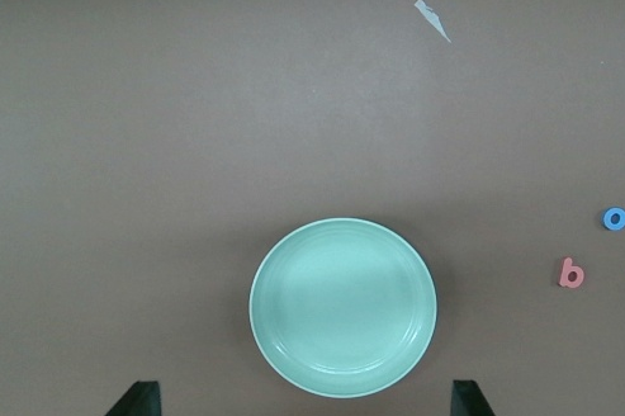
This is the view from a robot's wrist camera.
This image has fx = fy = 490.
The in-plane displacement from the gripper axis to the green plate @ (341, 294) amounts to 13 millimetres to the right and 68 millimetres down.
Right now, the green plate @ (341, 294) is 376 millimetres from the gripper tips.
